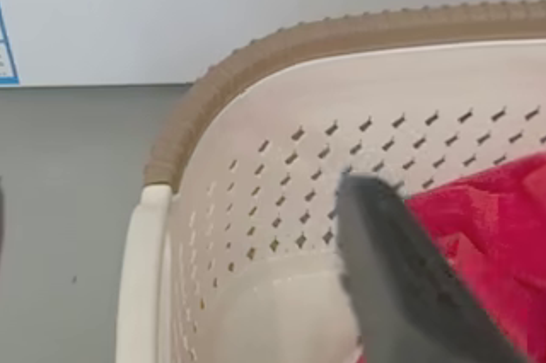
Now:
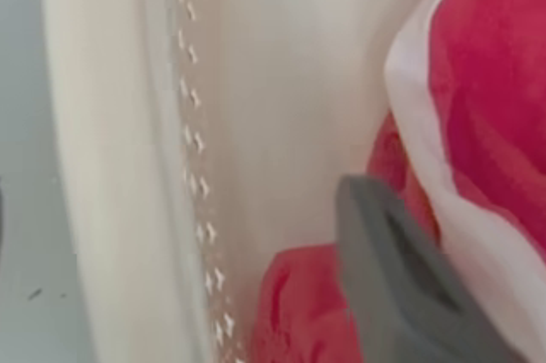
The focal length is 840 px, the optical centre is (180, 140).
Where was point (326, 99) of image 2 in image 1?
out of view
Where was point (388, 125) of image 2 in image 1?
out of view
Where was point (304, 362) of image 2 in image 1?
out of view
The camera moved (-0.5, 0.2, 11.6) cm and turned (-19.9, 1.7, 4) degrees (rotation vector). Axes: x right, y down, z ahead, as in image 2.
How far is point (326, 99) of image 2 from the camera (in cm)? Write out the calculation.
In image 1: out of view, so can't triangulate
Depth ≈ 22.0 cm
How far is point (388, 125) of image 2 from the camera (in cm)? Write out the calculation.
In image 1: out of view, so can't triangulate
Depth ≈ 20.9 cm
